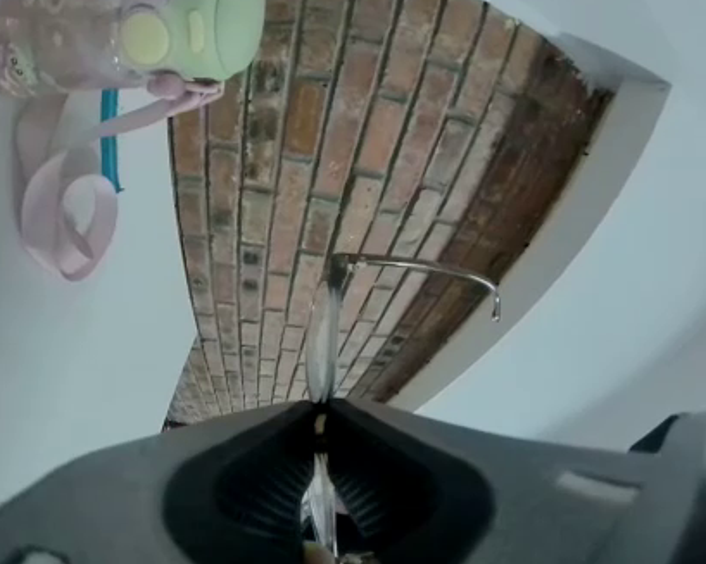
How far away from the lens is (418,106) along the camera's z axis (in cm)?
33.6

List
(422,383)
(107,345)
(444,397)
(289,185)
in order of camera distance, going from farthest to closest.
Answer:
(422,383) > (444,397) > (289,185) > (107,345)

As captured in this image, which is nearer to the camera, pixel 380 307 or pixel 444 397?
pixel 380 307

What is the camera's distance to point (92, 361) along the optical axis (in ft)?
0.77

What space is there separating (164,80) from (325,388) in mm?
162

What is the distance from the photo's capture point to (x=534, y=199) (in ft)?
1.50

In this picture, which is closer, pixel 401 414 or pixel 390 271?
pixel 401 414

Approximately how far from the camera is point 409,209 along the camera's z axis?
454 mm

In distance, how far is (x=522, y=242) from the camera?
1.738ft

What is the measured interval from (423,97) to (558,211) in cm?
31.2

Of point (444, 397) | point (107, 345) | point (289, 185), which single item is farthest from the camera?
point (444, 397)

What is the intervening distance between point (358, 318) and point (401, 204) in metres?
0.32

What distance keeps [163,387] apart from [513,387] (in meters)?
0.91

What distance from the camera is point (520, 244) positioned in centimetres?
53.3

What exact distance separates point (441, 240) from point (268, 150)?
1.175 ft

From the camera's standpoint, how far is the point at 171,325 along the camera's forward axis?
0.47 m

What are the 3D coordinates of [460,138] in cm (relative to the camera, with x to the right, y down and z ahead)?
(17.4, -22.6, 37.4)

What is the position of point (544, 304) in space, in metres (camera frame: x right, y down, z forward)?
(0.357, 0.042, 0.436)

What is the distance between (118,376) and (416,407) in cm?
79.0

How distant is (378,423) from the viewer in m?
0.08

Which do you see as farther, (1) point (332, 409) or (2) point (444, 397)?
(2) point (444, 397)

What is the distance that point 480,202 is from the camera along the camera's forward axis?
0.46 meters

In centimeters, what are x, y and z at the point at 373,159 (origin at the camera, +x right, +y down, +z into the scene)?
(3.5, -19.1, 38.5)
